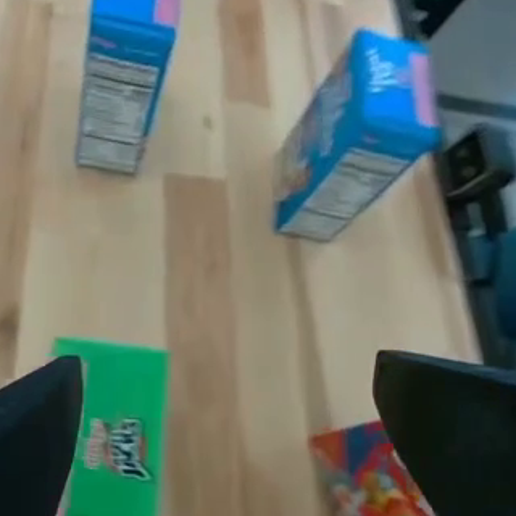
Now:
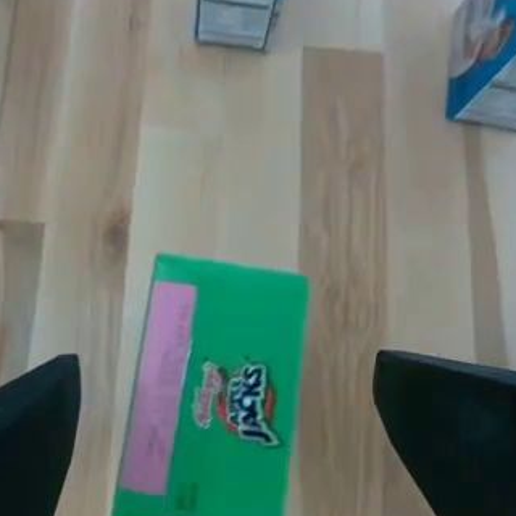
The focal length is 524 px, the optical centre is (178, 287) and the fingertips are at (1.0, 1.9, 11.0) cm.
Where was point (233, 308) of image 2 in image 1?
[114, 377]
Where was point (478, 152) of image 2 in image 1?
[298, 258]
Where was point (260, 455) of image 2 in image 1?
[136, 487]
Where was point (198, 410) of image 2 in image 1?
[88, 455]
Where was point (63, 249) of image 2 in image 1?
out of view
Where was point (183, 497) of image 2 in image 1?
out of view
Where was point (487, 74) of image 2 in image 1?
[299, 201]
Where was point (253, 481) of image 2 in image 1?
[132, 507]
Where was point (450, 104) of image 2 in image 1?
[276, 220]
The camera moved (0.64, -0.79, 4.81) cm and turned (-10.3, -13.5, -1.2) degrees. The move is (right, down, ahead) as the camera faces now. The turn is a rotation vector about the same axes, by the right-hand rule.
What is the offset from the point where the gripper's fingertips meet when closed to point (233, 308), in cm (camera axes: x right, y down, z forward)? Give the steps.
In image 1: (114, 377)
Lens distortion: small
Without the rotation = (114, 377) rotated by (10.3, 13.5, 1.2) degrees = (238, 281)
Shift in y = 281 − 308 = -27 px
Pixels from centre = 281 − 287 = -6 px
Depth = (focal length × move down − pixels from centre × move ahead) ÷ shift = (524 × (-0.79) − (-6) × 4.81) ÷ (-27) = (-413.96 − (-28.86)) ÷ (-27) = -385.1 ÷ (-27) = 14.3 cm
Right of the camera = (x − centre x) × depth ÷ focal length = (233 − 178) × 14.3 ÷ 524 = 1.5 cm
Down from the camera = (y − centre y) × depth ÷ focal length = (308 − 287) × 14.3 ÷ 524 = 0.6 cm
Offset = (right, down, depth) − fingertips = (1.5, 0.6, 14.3) − (1.0, 1.9, 11.0) = (0.5, -1.3, 3.3) cm
Between the fingers? no
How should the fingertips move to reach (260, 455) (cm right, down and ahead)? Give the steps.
In image 1: (136, 487)
Lens distortion: small
Without the rotation = (136, 487) rotated by (10.3, 13.5, 1.2) degrees = (256, 386)
Shift in y = 386 − 455 = -69 px
Pixels from centre = 386 − 287 = 99 px
Depth = (focal length × move down − pixels from centre × move ahead) ÷ shift = (524 × (-0.79) − 99 × 4.81) ÷ (-69) = (-413.96 − 476.19) ÷ (-69) = -890.15 ÷ (-69) = 12.9 cm
Right of the camera = (x − centre x) × depth ÷ focal length = (260 − 178) × 12.9 ÷ 524 = 2.0 cm
Down from the camera = (y − centre y) × depth ÷ focal length = (455 − 287) × 12.9 ÷ 524 = 4.1 cm
Offset = (right, down, depth) − fingertips = (2.0, 4.1, 12.9) − (1.0, 1.9, 11.0) = (1.0, 2.2, 1.9) cm
Between the fingers? no
